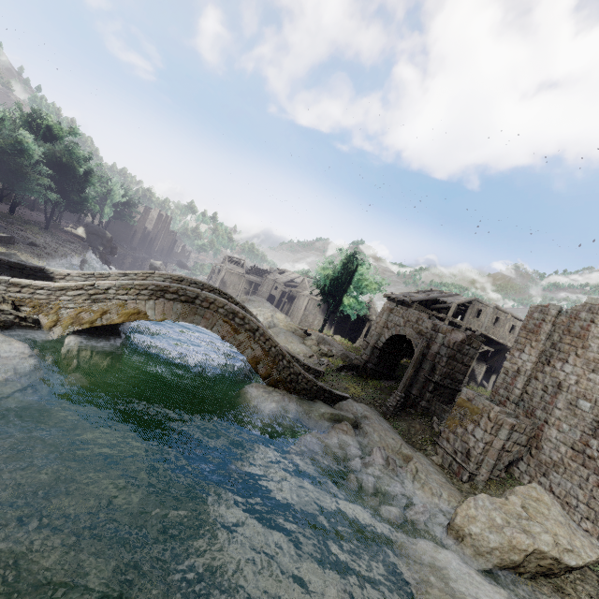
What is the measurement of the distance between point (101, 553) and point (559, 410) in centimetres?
1745

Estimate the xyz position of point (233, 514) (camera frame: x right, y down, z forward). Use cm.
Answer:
(-198, 643, 897)

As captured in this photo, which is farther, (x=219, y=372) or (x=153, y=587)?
(x=219, y=372)

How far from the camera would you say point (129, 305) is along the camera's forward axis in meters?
13.3

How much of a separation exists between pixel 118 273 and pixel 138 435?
926 cm

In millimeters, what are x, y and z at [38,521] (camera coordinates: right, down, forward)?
(-5881, 5016, 6758)

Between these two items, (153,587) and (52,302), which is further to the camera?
(52,302)

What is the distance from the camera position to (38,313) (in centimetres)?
1220

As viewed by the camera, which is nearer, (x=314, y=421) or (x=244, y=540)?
(x=244, y=540)

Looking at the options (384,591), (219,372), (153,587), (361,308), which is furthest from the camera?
(361,308)

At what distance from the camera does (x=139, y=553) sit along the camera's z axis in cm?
698

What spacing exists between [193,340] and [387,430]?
1560cm

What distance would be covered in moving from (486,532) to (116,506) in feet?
35.7

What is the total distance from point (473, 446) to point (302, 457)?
776 cm

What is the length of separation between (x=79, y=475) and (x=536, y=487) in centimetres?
1467

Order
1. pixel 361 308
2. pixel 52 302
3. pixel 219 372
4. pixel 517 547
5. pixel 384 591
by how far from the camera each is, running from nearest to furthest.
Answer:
pixel 384 591, pixel 517 547, pixel 52 302, pixel 219 372, pixel 361 308

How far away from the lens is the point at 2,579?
5574 millimetres

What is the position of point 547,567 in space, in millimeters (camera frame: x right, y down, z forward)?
(7497, 8121, 9070)

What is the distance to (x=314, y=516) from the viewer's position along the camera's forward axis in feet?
32.4

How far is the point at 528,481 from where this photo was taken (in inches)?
531

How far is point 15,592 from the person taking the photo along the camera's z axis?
18.0 ft

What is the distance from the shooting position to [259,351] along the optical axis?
627 inches

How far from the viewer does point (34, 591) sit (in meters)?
5.61
